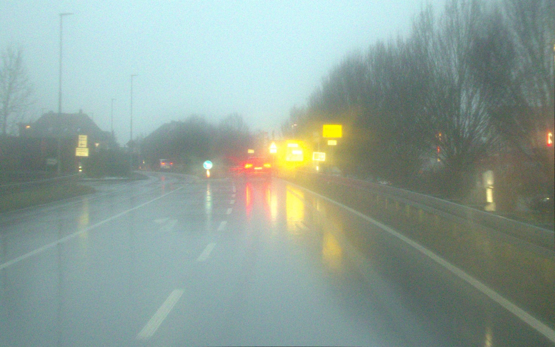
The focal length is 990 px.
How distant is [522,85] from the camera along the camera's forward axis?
71.4 ft

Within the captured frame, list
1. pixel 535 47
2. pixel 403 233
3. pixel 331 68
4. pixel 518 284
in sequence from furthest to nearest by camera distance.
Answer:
1. pixel 331 68
2. pixel 535 47
3. pixel 403 233
4. pixel 518 284

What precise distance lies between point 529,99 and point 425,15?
12130 mm

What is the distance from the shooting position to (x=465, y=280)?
12.4m

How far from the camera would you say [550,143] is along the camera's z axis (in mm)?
22150

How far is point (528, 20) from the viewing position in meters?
21.3

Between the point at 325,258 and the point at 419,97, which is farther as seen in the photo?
the point at 325,258

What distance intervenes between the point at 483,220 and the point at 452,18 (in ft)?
69.2

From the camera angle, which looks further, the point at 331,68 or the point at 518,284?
the point at 331,68

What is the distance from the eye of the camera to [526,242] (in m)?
13.3

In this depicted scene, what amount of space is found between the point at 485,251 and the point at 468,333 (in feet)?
7.36

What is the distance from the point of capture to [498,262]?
45.1ft

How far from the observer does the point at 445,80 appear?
3307 centimetres

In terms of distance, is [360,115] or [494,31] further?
[360,115]

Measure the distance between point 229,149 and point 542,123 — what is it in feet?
158

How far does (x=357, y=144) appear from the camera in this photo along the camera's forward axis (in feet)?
159

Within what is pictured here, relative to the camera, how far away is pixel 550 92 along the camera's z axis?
71.1ft

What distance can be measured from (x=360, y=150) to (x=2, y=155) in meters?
29.3

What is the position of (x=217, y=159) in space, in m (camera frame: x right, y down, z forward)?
(-4.07, -0.71, 69.65)

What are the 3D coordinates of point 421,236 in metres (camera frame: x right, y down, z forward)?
(2.58, 1.17, 17.51)

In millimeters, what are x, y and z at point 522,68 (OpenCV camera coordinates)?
(5756, -2333, 23060)

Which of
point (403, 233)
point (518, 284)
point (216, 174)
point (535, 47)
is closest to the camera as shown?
point (518, 284)

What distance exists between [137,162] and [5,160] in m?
13.1
